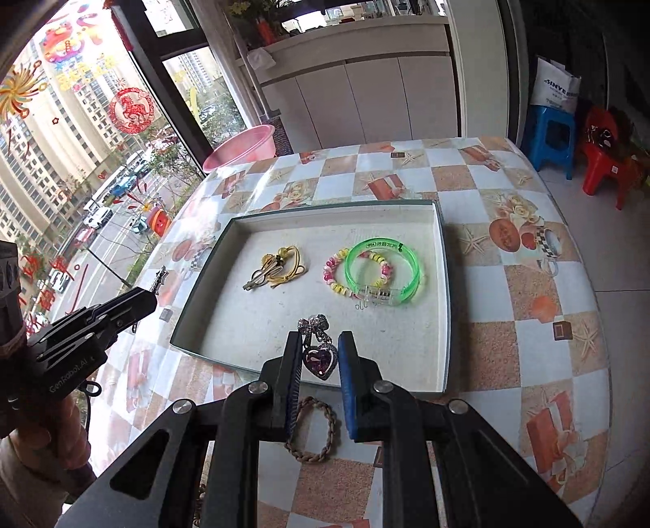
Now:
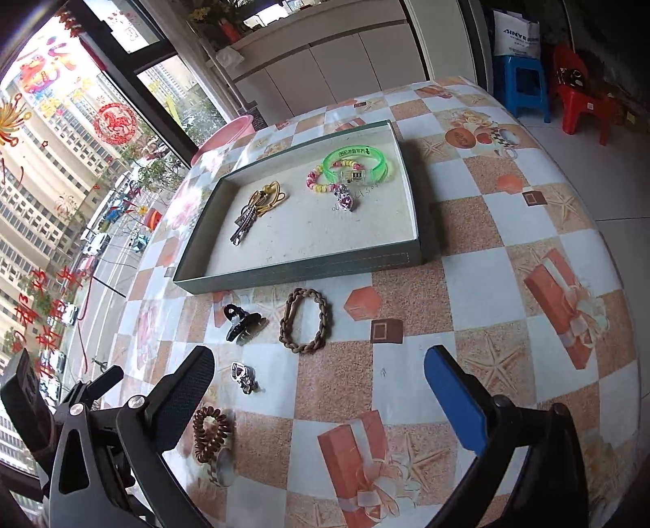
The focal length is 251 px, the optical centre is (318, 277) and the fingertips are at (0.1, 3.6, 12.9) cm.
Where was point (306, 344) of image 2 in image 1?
[310, 456]
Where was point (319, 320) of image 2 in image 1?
[326, 436]
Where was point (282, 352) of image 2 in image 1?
[285, 453]
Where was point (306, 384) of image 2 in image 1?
[306, 487]
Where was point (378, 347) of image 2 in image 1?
[379, 472]
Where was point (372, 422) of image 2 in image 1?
[361, 526]
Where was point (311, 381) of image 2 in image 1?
[310, 486]
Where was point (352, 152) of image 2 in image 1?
[382, 245]
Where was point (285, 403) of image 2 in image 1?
[283, 498]
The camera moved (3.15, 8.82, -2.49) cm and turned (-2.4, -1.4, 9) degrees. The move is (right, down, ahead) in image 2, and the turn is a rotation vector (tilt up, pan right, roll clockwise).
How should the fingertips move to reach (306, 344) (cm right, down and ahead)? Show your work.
In image 1: (310, 456)
Lens distortion: too large to triangulate
Depth by eye ~ 20.7 cm
Right of the camera ~ -1.0 cm
Down from the camera ~ 5.7 cm
Offset = (right, down, depth) - fingertips = (-1.0, 5.7, 20.7) - (0.1, 3.6, 12.9) = (-1.1, 2.1, 7.8) cm
Would closing now pinch that exact spot? no
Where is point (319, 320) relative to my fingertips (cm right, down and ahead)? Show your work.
In image 1: (326, 436)
Lens distortion: too large to triangulate
Depth by eye ~ 21.8 cm
Right of the camera = (x - centre x) * depth / focal length = (319 - 318) * 21.8 / 251 = 0.1 cm
Down from the camera = (y - centre y) * depth / focal length = (320 - 277) * 21.8 / 251 = 3.7 cm
Offset = (right, down, depth) - fingertips = (0.1, 3.7, 21.8) - (0.1, 3.6, 12.9) = (0.0, 0.1, 8.9) cm
Would closing now pinch that exact spot? no
